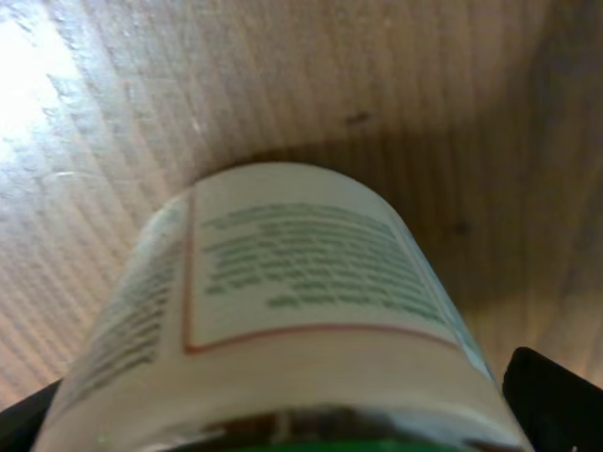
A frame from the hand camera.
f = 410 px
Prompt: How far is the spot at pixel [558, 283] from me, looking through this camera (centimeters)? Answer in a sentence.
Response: The spot at pixel [558, 283] appears at a camera distance of 11.3 cm.

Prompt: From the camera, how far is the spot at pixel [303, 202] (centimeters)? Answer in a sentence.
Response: From where the picture was taken, the spot at pixel [303, 202] is about 7.5 cm away.

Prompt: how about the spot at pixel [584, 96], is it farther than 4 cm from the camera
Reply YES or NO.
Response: YES.

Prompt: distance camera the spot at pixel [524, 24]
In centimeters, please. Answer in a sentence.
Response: In camera coordinates, the spot at pixel [524, 24] has a depth of 7.6 cm.

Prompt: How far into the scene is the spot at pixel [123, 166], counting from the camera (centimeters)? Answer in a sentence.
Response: The spot at pixel [123, 166] is at a depth of 8.7 cm.

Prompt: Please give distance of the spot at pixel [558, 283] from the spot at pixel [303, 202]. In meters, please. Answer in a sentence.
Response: The 3D distance between the spot at pixel [558, 283] and the spot at pixel [303, 202] comes to 0.085 m.

